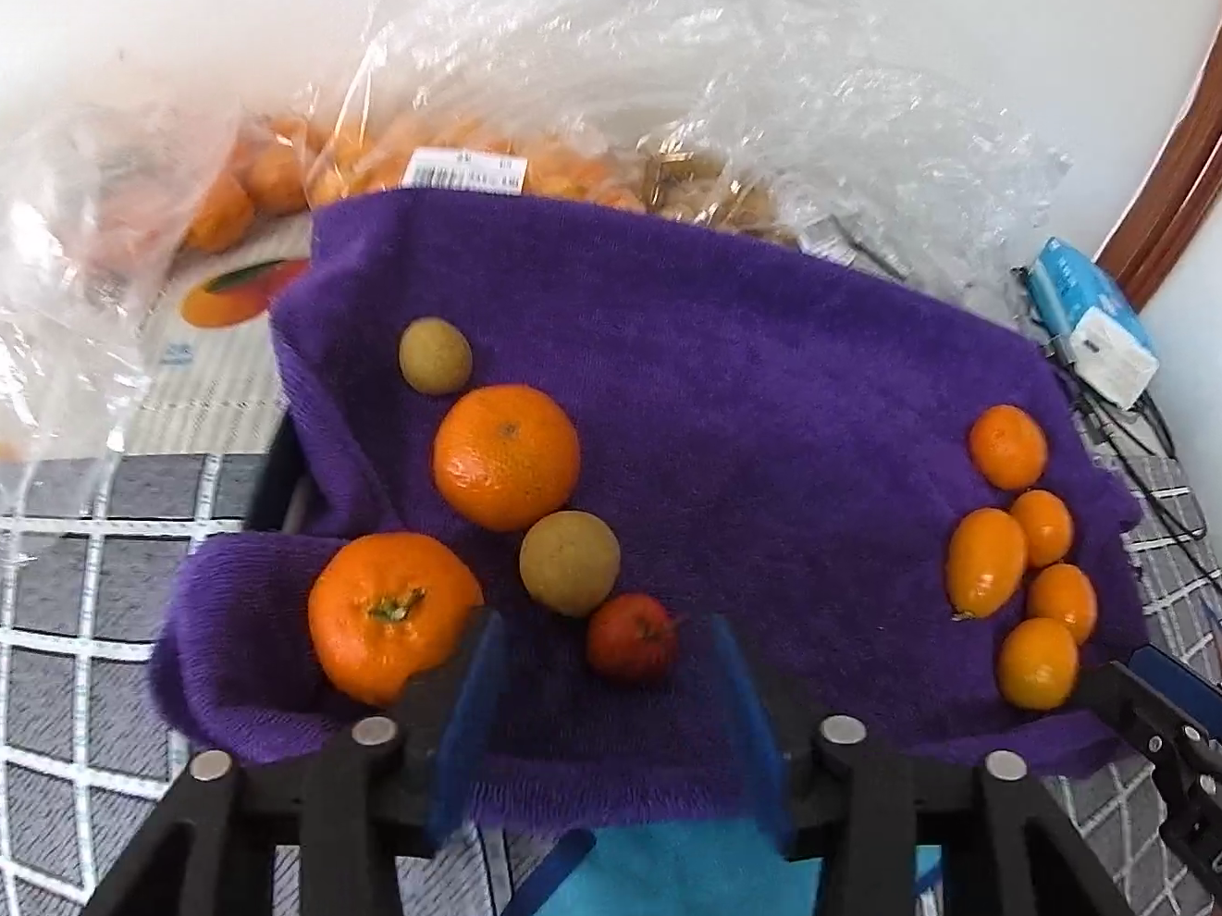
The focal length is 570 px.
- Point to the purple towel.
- (756,390)
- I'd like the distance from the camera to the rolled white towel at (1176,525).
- Not found
